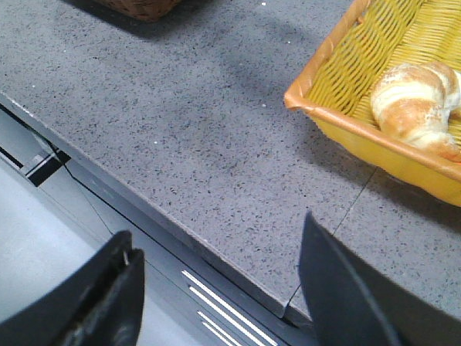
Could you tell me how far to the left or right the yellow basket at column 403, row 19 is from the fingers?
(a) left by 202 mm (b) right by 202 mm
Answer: b
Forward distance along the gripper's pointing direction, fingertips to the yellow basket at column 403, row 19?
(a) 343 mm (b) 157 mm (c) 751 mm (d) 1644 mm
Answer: a
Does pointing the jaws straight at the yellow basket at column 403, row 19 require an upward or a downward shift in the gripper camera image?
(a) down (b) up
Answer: b
